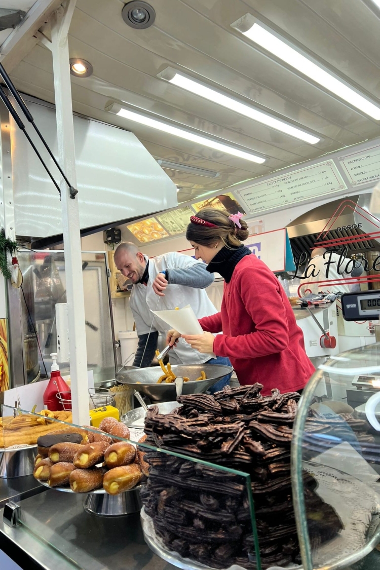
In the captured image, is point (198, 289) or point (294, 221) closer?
point (198, 289)

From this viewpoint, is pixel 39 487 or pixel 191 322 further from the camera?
pixel 191 322

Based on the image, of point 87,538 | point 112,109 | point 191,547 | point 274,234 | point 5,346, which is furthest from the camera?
point 274,234

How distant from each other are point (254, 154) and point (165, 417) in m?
3.17

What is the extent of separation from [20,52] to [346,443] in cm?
217

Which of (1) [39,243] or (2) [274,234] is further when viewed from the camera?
(2) [274,234]

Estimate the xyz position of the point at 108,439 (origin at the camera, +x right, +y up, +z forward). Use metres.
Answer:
(-0.17, -0.32, 0.79)

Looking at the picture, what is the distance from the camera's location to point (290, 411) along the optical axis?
2.24 feet

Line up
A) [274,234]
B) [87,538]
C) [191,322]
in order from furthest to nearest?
[274,234] > [191,322] > [87,538]

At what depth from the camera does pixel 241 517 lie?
1.58ft

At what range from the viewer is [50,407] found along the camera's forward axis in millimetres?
1721

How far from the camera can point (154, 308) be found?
2.62 metres

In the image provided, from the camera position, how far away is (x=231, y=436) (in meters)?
0.59

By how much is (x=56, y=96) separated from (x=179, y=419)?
1.43 m

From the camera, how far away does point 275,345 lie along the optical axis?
1407mm

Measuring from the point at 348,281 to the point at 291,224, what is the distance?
1030mm

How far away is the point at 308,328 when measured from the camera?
3.36 meters

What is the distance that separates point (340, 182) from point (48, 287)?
9.07ft

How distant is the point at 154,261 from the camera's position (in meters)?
2.74

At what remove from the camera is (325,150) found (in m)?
3.44

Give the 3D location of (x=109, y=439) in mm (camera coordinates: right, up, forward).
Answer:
(-167, -319, 790)

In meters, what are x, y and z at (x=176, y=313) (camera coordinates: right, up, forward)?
(-0.06, -0.12, 1.55)

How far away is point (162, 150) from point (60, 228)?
1311 millimetres
